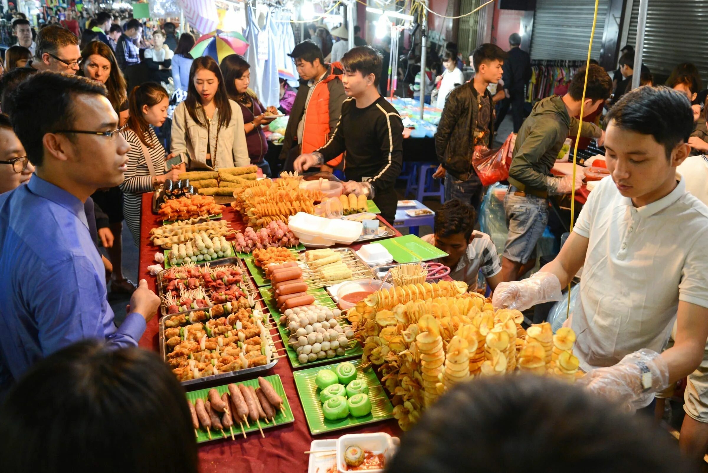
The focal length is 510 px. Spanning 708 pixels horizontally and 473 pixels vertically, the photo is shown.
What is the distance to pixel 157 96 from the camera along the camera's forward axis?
4875 mm

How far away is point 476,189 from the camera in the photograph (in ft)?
20.7

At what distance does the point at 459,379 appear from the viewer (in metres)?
1.72

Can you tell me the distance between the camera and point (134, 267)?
6445 mm

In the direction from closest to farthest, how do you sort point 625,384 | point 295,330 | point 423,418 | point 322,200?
point 423,418
point 625,384
point 295,330
point 322,200

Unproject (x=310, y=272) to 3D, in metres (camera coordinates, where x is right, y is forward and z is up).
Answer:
(-0.29, 3.34, -0.23)

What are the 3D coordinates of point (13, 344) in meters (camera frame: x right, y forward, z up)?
(-1.33, 2.00, -0.42)

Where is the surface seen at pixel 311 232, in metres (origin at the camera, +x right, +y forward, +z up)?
(-0.31, 3.74, 0.03)

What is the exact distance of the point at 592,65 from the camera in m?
5.03

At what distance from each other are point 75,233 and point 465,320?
5.13ft

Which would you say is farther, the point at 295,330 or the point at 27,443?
the point at 295,330

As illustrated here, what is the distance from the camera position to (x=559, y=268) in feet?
8.79

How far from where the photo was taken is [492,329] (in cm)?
182

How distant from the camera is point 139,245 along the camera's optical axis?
13.1ft

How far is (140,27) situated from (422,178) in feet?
26.4

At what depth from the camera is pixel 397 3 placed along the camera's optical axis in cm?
1177

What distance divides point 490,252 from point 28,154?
300 centimetres

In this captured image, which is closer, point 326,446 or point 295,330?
point 326,446

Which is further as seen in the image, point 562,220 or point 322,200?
point 562,220

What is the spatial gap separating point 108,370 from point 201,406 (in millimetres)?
1346

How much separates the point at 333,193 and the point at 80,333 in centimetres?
291

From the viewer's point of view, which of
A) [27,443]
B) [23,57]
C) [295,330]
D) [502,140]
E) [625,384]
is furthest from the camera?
[502,140]

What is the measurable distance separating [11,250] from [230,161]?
3554mm
